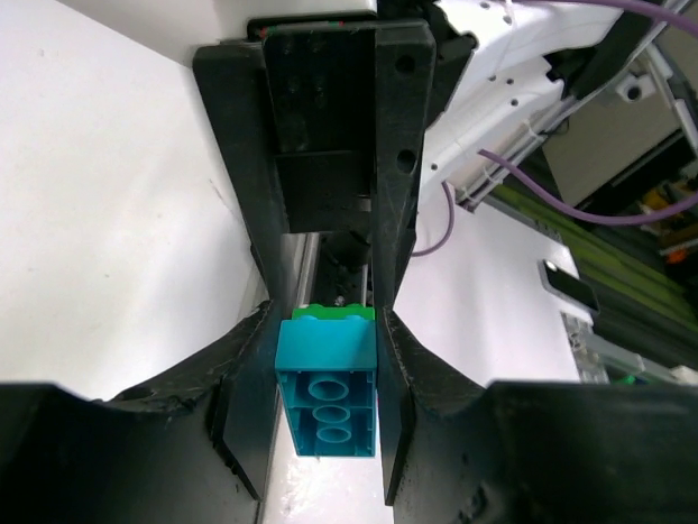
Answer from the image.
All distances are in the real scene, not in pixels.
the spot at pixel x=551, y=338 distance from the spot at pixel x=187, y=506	79.6cm
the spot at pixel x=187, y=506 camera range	6.7cm
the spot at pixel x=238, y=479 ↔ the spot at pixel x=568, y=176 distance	410.1cm
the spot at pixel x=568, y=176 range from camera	367.1cm
